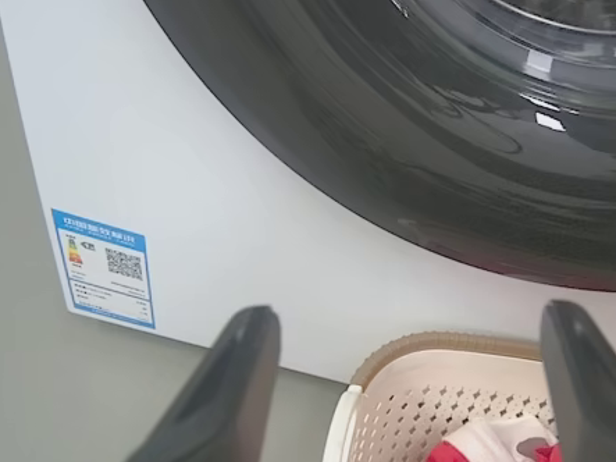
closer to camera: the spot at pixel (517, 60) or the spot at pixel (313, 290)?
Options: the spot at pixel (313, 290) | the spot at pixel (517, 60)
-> the spot at pixel (517, 60)
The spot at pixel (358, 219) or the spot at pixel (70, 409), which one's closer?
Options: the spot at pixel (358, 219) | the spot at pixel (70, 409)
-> the spot at pixel (358, 219)
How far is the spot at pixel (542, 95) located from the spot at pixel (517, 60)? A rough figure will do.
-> 0.02 m
